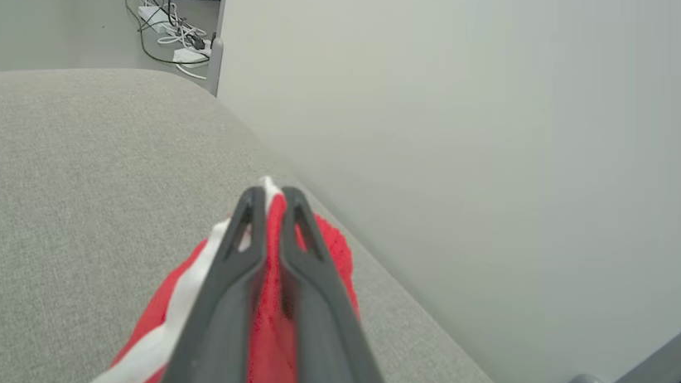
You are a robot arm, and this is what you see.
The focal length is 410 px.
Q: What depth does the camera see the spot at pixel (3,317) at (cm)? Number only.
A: 19.1
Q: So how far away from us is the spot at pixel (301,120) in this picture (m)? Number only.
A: 0.798
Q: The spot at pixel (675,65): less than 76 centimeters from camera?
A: Yes.
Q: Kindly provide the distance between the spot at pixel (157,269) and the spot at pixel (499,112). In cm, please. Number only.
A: 43.2
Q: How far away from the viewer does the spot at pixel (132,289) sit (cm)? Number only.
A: 23.2
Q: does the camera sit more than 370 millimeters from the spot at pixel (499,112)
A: Yes.
